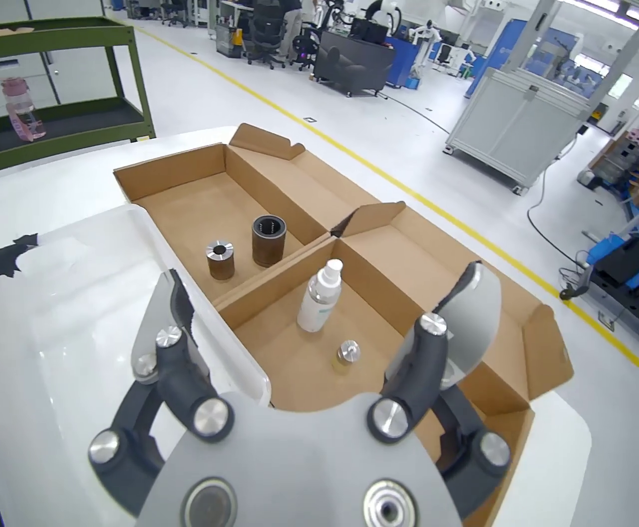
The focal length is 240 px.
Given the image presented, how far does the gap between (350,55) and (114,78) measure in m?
2.874

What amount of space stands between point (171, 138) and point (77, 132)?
64.1 centimetres

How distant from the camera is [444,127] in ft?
10.101

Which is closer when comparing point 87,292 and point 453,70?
point 87,292

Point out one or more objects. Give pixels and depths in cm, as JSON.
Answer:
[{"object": "spray bottle", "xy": [319, 299], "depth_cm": 26.7}]

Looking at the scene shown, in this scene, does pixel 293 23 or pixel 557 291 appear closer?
pixel 557 291

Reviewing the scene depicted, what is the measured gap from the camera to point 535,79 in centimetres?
175.9

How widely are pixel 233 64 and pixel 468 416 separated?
13.753 feet

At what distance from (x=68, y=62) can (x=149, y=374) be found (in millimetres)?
2147

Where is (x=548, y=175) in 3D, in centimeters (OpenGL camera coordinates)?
(293.5, 95.3, -270.4)

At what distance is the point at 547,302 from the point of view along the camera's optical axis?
1.325 metres

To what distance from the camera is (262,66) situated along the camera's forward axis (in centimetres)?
337.2

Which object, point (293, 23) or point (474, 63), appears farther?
point (474, 63)

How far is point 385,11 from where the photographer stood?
9.025 feet

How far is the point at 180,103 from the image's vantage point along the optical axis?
208.4cm

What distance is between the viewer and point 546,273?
4.894 ft

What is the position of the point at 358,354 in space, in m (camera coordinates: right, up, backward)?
(0.056, -0.119, -0.277)

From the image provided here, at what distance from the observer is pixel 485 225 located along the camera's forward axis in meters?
1.733
